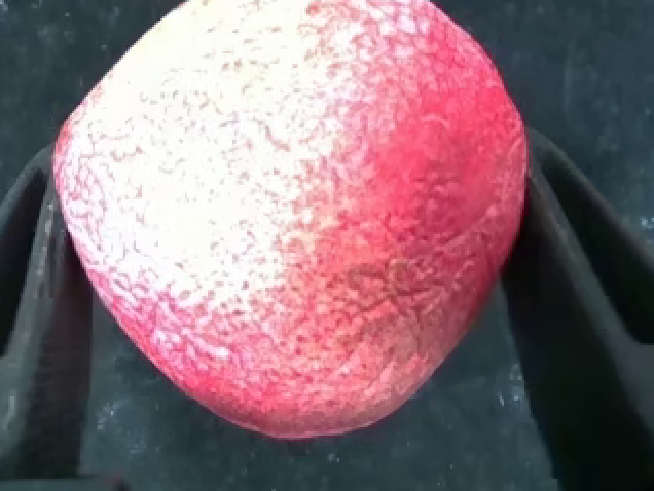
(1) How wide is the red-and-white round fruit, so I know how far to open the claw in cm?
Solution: 6.2 centimeters.
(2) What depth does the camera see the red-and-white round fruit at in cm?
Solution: 8.2 centimeters.
